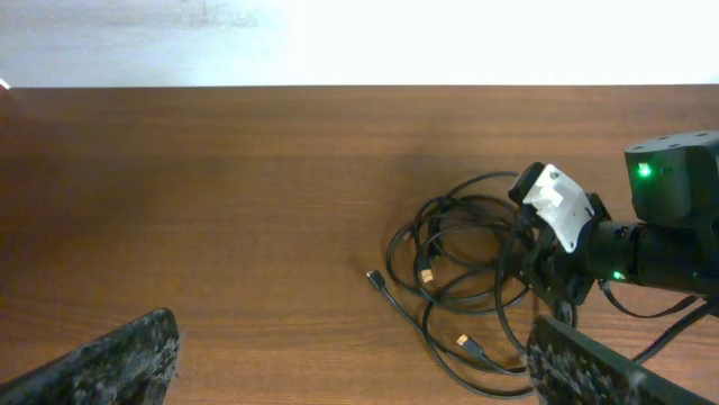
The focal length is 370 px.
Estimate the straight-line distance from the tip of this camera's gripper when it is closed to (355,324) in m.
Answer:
0.357

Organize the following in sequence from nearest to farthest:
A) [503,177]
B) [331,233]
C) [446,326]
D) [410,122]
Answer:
[446,326] → [331,233] → [503,177] → [410,122]

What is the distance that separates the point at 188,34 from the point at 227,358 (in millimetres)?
468

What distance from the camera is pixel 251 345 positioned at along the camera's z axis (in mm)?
425

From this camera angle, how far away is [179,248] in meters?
0.488

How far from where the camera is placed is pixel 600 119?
1.911 ft

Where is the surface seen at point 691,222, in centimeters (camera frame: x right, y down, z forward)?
(23.5, 1.4, 25.6)

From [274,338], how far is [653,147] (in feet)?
1.351

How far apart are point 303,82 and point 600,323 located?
556 mm

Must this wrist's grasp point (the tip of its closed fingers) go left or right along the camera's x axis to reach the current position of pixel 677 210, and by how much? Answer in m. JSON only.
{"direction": "right", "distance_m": 0.231}

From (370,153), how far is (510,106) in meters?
0.251

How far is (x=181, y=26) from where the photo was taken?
540mm

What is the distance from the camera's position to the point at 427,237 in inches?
19.13

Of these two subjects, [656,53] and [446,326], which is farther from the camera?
[656,53]

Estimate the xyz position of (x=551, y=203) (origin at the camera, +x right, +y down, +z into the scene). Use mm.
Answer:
(176, 0, 335)

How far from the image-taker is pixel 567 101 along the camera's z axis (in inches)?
23.73

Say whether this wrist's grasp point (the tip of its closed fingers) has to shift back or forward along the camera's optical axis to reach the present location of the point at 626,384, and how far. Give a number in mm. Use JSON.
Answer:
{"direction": "back", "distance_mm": 31}

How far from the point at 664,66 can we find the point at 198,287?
2.569 ft

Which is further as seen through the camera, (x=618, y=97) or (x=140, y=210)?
(x=618, y=97)

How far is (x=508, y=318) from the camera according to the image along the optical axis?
17.10 inches

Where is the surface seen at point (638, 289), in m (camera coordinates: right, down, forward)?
(0.345, 0.107, 0.448)

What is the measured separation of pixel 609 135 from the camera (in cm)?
56.7

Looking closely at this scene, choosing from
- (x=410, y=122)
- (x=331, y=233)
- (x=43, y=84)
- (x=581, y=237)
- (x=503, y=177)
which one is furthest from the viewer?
(x=43, y=84)

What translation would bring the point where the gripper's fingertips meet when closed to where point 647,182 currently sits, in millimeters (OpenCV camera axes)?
(219, -49, 179)

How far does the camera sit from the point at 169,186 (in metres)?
0.537

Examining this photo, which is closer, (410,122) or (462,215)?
(462,215)

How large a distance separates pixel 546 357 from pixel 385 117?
534mm
